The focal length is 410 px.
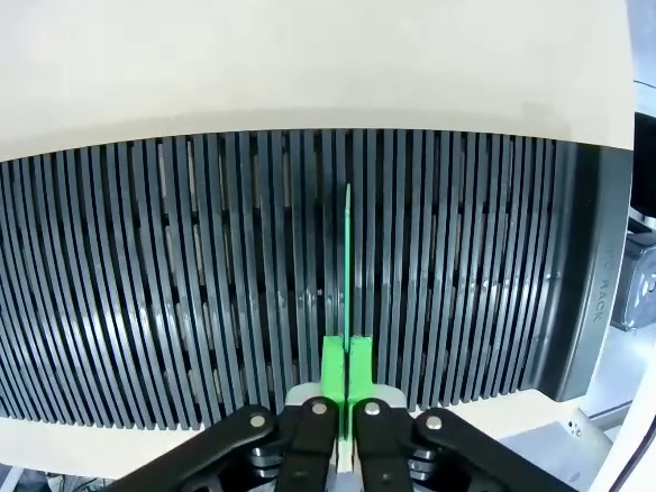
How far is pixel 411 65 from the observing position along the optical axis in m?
0.210

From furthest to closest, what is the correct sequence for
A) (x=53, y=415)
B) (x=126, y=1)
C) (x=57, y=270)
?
(x=53, y=415), (x=57, y=270), (x=126, y=1)

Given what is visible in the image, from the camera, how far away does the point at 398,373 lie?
0.240 metres

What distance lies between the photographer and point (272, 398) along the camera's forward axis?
23.6 cm

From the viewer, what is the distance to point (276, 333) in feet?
0.720

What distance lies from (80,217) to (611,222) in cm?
30.8

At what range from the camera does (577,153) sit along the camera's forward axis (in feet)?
0.692

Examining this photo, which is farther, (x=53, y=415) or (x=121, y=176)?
(x=53, y=415)

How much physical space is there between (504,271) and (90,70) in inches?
10.60

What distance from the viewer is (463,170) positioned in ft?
0.693

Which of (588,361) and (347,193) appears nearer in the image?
(347,193)

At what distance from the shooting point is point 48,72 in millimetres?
180

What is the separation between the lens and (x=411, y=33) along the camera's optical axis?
0.669ft

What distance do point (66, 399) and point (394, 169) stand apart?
0.841ft

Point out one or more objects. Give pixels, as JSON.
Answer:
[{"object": "BCB", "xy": [347, 252]}]

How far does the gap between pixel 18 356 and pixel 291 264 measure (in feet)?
0.642

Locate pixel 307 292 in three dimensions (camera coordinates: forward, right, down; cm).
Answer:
(21.7, -1.1, 2.5)

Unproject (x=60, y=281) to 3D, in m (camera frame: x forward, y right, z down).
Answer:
(0.200, -0.156, 0.020)
